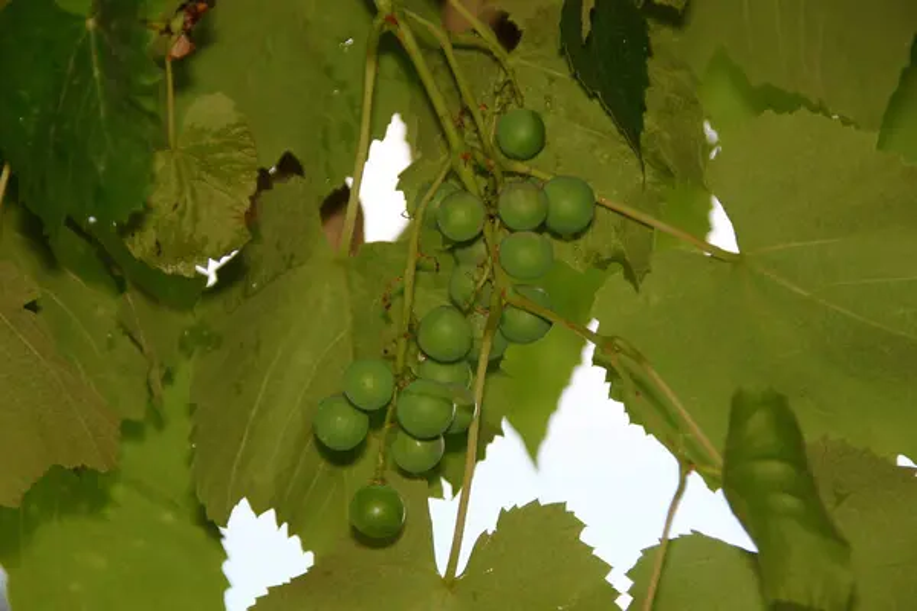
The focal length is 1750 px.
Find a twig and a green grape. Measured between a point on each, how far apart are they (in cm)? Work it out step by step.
Twig: at (630, 213), depth ≈ 45.9 cm
Green grape: at (569, 205), depth ≈ 44.4 cm
Difference in the image plane ≈ 1.7 cm
Depth difference = 45.9 - 44.4 = 1.5 cm
Distance = √(difference in the image plane² + depth difference²) = √(1.7² + 1.5²) = 2.3 cm
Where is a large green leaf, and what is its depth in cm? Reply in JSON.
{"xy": [482, 578], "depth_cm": 43.3}
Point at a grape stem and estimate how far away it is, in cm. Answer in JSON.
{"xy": [407, 313], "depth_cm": 43.0}
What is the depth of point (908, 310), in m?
0.454
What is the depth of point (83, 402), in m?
0.444
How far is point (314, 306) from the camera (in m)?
0.472
